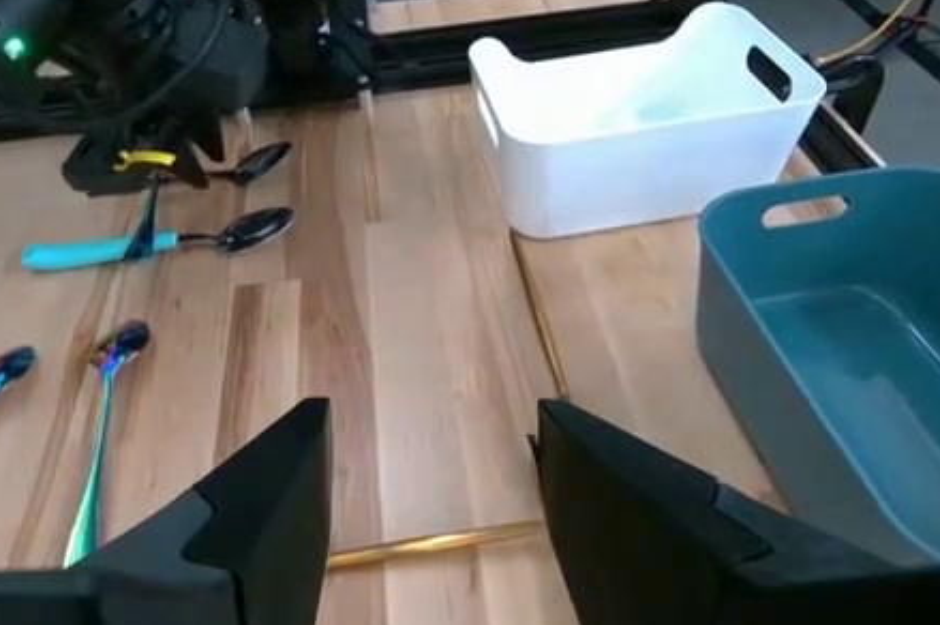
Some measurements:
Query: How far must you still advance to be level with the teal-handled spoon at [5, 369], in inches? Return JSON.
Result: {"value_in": 10.9}
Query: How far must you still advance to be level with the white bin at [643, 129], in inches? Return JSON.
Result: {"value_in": 12.4}
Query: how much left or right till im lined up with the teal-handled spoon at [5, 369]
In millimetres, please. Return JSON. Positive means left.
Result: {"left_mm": 234}
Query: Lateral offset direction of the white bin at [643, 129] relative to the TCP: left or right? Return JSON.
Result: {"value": "right"}
